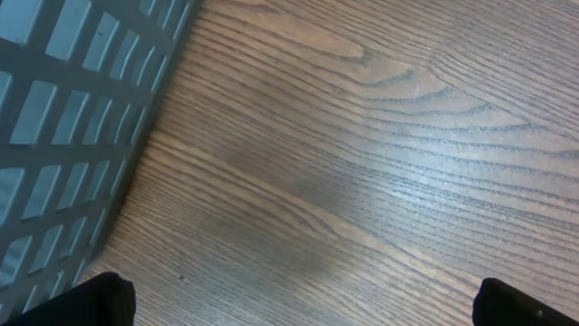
**How far is point <320, 112> from where the picture was taken? Roughly is fine.**
27 centimeters

**Would you say point <53, 97> is behind point <156, 320>, depth-wise, from the camera's view? (yes/no)**
no

**please estimate depth for point <327, 126>
Roughly is fine.**
27 centimeters

**Can you tell how far point <291, 177> is from the camera? Roughly is fine.**
28 centimeters

**What depth does the camera see point <79, 304> at? Roughly is fine.**
8 centimeters

**Camera-to-point <403, 73> range? Roughly is fine.**
27 centimeters

**Now find how far point <403, 73> is from point <327, 126>. Roughly is fine.**
7 centimeters

